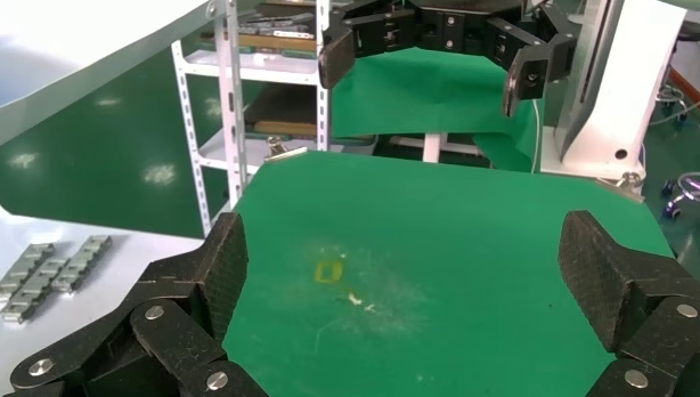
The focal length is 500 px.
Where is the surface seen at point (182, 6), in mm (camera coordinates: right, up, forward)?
(-174, 201, 522)

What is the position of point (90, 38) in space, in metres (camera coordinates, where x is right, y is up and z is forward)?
(-0.231, 0.143, 0.446)

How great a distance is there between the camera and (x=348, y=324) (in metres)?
0.52

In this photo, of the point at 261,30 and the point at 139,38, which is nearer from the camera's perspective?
the point at 139,38

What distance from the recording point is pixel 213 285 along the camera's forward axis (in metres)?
0.12

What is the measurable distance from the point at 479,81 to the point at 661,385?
1.28 m

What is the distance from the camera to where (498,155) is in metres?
1.43

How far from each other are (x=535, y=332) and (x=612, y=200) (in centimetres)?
31.9

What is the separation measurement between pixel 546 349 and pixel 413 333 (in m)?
0.14

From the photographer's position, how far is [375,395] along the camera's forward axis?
1.475 feet

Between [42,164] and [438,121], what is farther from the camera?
[42,164]

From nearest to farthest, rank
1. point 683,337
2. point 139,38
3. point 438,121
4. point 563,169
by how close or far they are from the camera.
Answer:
1. point 683,337
2. point 139,38
3. point 438,121
4. point 563,169

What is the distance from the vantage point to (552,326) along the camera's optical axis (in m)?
0.52

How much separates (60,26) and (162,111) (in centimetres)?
230.7

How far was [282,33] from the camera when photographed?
5.033ft

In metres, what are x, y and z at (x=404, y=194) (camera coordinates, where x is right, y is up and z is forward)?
(0.078, 0.006, 0.710)

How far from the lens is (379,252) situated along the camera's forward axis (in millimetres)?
607

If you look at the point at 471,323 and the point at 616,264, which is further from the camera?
the point at 471,323

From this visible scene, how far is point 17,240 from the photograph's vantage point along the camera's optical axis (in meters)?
0.75

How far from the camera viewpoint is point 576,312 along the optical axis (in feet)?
1.77

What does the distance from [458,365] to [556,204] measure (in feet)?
1.11

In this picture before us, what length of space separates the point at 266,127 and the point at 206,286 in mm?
1563

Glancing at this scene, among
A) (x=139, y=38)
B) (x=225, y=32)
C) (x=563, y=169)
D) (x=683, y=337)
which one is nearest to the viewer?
(x=683, y=337)
